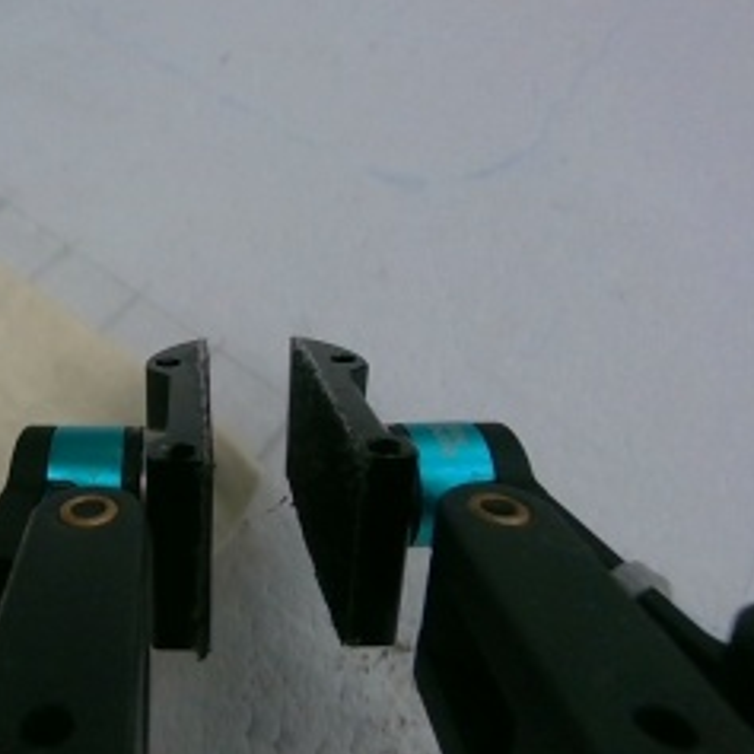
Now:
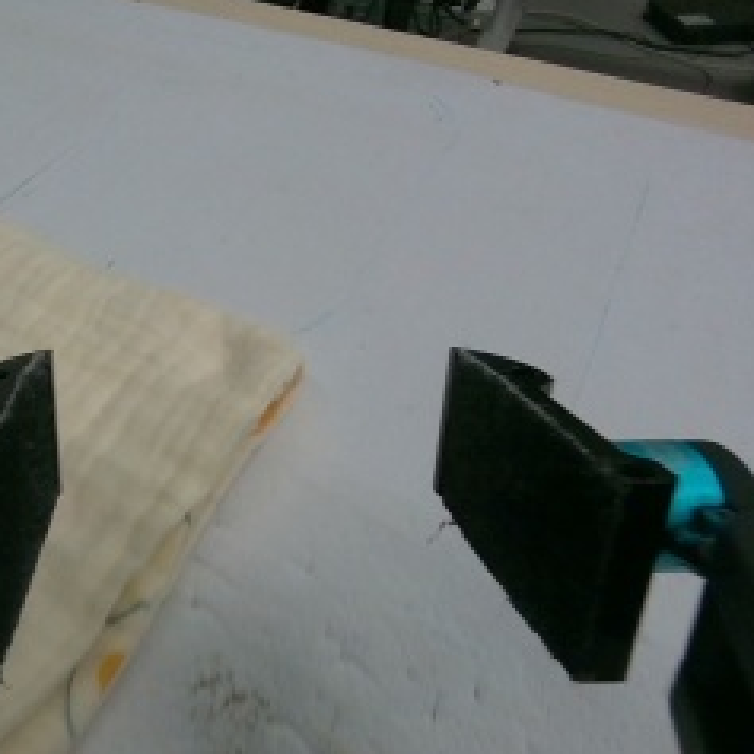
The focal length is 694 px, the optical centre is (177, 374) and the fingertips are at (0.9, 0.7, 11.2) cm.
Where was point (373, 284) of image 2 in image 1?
[568, 127]
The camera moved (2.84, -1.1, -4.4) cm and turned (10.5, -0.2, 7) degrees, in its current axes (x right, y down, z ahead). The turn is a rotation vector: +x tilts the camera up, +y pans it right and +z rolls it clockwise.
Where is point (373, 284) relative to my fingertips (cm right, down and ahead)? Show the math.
Same point in image 1: (568, 127)
Lens distortion: small
Corrected for the turn = (568, 127) rotated by (-10.5, 0.2, -7) degrees = (527, 220)
Disparity in x = 527 − 373 = 154 px
Pixels from centre = 527 − 177 = 350 px
Depth = (focal length × move right − pixels from centre × move ahead) ÷ disparity = (694 × 2.84 − 350 × (-4.4)) ÷ 154 = (1970.96 − (-1540)) ÷ 154 = 3510.96 ÷ 154 = 22.8 cm
Right of the camera = (x − centre x) × depth ÷ focal length = (373 − 177) × 22.8 ÷ 694 = 6.4 cm
Down from the camera = (y − centre y) × depth ÷ focal length = (284 − 374) × 22.8 ÷ 694 = -3.0 cm
Offset = (right, down, depth) − fingertips = (6.4, -3.0, 22.8) − (0.9, 0.7, 11.2) = (5.5, -3.7, 11.6) cm
Would closing now pinch that exact spot? no
